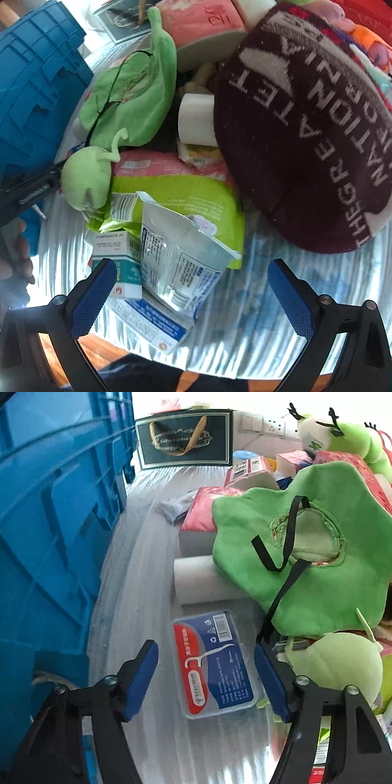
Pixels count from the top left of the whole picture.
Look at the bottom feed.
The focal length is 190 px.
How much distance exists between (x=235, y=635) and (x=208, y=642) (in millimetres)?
22

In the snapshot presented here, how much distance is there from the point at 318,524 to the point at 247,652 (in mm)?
154

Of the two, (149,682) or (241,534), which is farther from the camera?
(241,534)

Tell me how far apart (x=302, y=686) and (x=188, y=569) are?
0.425ft

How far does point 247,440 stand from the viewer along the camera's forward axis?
47.3 cm

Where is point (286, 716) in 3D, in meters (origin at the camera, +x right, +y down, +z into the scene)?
(0.038, 0.053, 0.057)

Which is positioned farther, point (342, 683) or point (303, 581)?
point (303, 581)

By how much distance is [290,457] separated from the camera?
10.02 inches

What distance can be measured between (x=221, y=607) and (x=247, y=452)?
1.355 ft

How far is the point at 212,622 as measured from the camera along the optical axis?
0.484ft

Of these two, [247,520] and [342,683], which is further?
[247,520]

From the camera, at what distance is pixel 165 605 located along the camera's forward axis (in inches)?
7.51

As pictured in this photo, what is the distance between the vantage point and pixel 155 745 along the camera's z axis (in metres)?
0.112

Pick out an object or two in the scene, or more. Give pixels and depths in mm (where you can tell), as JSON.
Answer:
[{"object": "clear floss-pick box", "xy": [214, 664]}, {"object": "blue crate", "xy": [32, 527]}, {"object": "white striped cloth", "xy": [144, 543], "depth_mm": 252}]

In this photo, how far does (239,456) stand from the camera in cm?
35.5

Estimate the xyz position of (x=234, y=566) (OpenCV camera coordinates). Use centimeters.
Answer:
(3.0, -1.7, 14.3)

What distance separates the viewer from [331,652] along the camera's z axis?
89mm

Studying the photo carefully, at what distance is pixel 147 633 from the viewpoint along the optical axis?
17.4 centimetres
